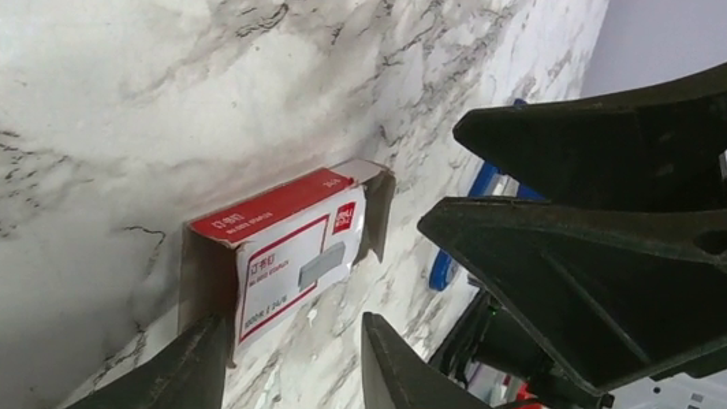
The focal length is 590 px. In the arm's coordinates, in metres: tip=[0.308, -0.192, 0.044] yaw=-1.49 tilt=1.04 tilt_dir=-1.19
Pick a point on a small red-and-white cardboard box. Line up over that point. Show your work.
Small red-and-white cardboard box: pixel (278, 246)
Going straight down, the gripper lands at: (244, 304)
Gap right in the picture ≈ 0.016 m
Gap up in the picture ≈ 0.009 m
Picture right, in the arm's axes = (cos(yaw), sin(yaw)) = (cos(-1.49), sin(-1.49)) = (0.081, -0.997)
Picture up, in the arm's axes = (-sin(yaw), cos(yaw)) = (0.997, 0.081)
Move = gap right × picture right + gap up × picture up = 0.016 × (0.081, -0.997) + 0.009 × (0.997, 0.081) = (0.010, -0.015) m
Goal = tip + move = (0.308, -0.192) + (0.010, -0.015) = (0.318, -0.207) m
Distance to move = √(0.010² + (-0.015)²) = 0.018 m
Lined up already (within 0.02 m)? 0.018 < 0.02, so yes
